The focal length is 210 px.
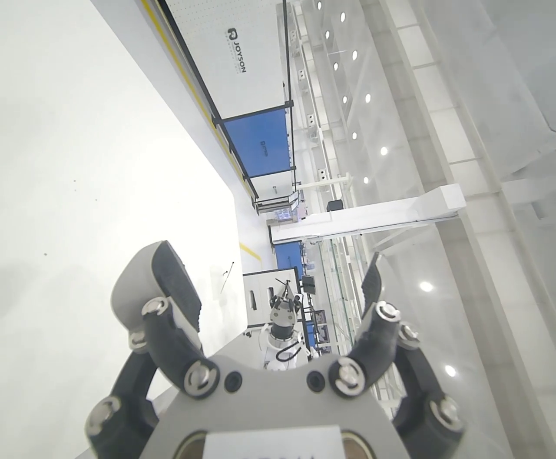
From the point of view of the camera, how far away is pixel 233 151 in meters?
2.802

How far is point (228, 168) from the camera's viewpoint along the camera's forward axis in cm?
271.2

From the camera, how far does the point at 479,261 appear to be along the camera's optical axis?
249.0 centimetres

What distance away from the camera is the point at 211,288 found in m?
0.528

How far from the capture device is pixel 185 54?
68.60 inches

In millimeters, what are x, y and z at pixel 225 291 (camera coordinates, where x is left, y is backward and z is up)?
(153, -610, -152)

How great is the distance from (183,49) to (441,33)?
12.338 feet

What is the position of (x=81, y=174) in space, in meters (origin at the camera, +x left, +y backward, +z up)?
(0.235, -0.234, 0.083)

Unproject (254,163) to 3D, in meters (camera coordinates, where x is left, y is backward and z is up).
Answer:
(0.314, -3.072, 1.244)

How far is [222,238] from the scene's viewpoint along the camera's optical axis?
2.161 feet

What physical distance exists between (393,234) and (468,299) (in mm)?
1717

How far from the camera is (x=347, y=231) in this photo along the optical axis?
371.0 cm

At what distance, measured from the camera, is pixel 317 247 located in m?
5.429

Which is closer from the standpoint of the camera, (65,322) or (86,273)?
(65,322)

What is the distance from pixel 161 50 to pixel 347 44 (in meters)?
4.994

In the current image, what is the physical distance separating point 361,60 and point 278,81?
3.866 m

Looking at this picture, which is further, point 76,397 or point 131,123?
point 131,123

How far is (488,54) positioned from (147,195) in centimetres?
415.9

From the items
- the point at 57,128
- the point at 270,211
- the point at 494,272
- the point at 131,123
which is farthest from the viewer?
the point at 270,211

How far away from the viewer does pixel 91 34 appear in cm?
26.8

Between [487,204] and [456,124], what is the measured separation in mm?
1247

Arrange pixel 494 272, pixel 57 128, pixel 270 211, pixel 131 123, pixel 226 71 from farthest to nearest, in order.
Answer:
pixel 270 211
pixel 494 272
pixel 226 71
pixel 131 123
pixel 57 128

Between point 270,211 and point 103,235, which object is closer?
point 103,235
